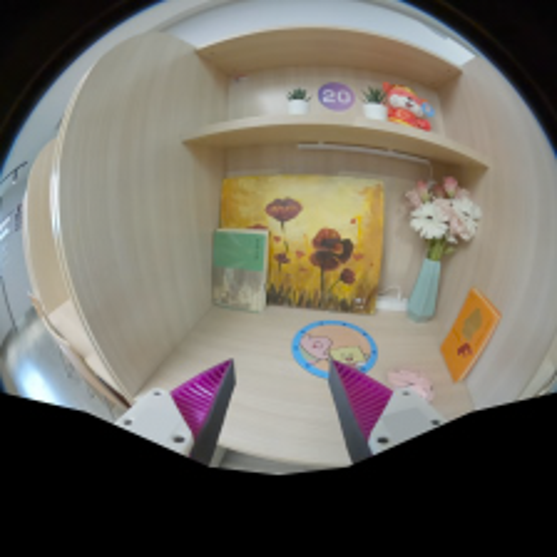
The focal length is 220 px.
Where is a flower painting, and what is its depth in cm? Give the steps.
Pixel: (326, 247)
Opposite edges: (302, 175), (302, 307)
Span in the image = 307 - 175 = 132 px
Physical span ~ 39.3 cm
Depth = focal length * physical span / span in the image = 220 * 39.3 / 132 = 65.5 cm
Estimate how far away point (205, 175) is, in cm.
54.8
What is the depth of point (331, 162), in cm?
57.8
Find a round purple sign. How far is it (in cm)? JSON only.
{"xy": [326, 98], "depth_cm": 47.3}
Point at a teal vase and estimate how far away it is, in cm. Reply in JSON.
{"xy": [421, 302], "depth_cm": 52.6}
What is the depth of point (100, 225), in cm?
25.7
